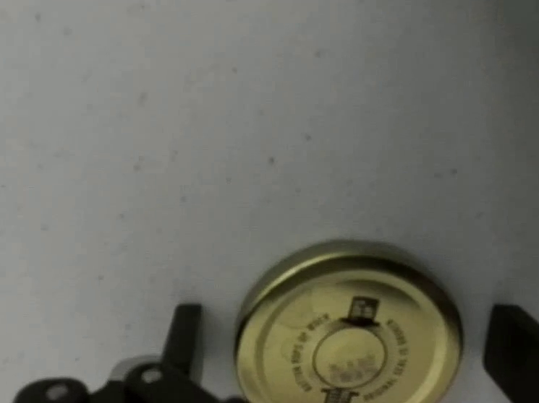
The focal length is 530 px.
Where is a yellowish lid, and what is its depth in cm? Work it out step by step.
Position in the image: (350, 326)
Edges: (236, 350), (459, 328)
Span in pixels = √((459 - 236)² + (350 - 328)²) = 224 px
True span ≈ 6.4 cm
Depth = focal length · true span / span in pixels = 530 · 6.4 / 224 = 15.1 cm
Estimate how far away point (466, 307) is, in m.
0.157
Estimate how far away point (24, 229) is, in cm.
14.3
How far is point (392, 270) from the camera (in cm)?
14.5
